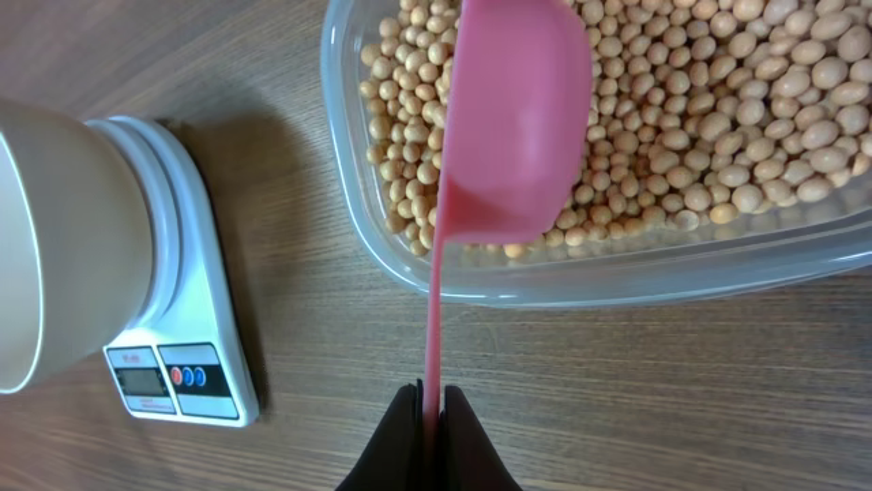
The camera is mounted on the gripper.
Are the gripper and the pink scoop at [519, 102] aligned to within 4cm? no
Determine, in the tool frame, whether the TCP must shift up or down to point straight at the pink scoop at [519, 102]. up
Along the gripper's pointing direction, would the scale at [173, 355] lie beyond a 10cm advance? yes
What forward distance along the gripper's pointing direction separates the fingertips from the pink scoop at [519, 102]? about 39mm
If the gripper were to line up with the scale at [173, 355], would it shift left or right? left
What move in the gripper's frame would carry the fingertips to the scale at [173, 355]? left 180mm / down 125mm / forward 172mm
